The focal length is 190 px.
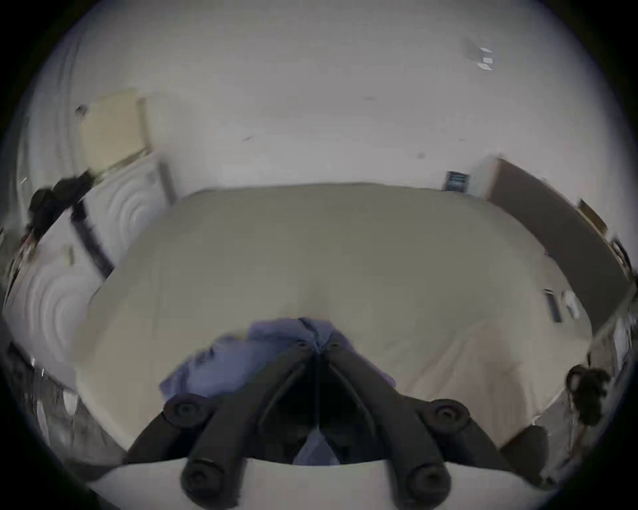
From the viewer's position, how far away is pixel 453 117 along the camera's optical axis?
2.297ft

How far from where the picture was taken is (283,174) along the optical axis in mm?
991

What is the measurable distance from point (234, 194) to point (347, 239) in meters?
0.801

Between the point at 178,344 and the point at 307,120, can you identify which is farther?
the point at 307,120

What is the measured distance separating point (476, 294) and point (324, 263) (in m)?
0.437

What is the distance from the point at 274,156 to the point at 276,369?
1.066 metres

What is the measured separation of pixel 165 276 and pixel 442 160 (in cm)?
145.6

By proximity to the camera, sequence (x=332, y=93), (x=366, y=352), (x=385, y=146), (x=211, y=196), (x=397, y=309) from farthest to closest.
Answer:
(x=211, y=196), (x=385, y=146), (x=332, y=93), (x=397, y=309), (x=366, y=352)

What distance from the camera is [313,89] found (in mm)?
696

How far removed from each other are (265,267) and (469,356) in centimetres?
54.9

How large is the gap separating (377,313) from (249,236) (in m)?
0.491

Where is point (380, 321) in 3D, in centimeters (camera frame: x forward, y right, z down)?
(36.6, 12.8, 13.7)

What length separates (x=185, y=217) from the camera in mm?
828

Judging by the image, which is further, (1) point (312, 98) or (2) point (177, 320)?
(1) point (312, 98)

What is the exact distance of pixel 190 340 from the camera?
0.334 meters

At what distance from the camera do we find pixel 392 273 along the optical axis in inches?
18.48

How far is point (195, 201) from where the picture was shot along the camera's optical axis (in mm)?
995

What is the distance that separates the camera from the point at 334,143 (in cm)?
88.2

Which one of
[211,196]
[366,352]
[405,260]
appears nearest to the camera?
[366,352]

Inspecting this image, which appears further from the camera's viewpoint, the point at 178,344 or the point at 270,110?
the point at 270,110

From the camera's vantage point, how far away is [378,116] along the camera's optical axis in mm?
771

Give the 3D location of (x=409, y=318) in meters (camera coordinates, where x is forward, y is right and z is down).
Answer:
(0.365, 0.194, 0.136)

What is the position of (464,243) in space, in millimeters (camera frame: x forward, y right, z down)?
(557, 526, -45)
